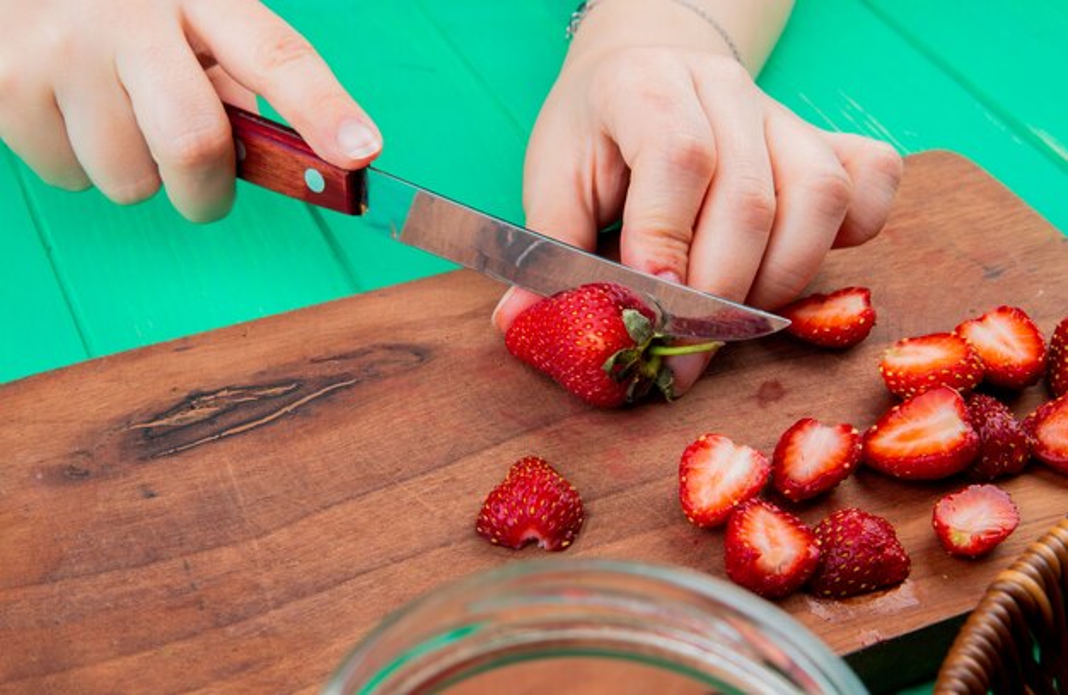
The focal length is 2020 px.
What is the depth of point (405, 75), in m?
0.712
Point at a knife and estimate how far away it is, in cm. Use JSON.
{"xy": [473, 234], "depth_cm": 54.8}
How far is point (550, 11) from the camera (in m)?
0.752
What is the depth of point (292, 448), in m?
0.540
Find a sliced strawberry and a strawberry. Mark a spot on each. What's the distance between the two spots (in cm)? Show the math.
Sliced strawberry: pixel (923, 438), depth ≈ 52.8 cm
Strawberry: pixel (596, 344), depth ≈ 53.0 cm
Offset in the image plane ≈ 8.9 cm
Depth offset = 53.0 - 52.8 = 0.2 cm
Total distance = sqrt(offset in the image plane^2 + depth offset^2) = sqrt(8.9^2 + 0.2^2) = 8.9 cm
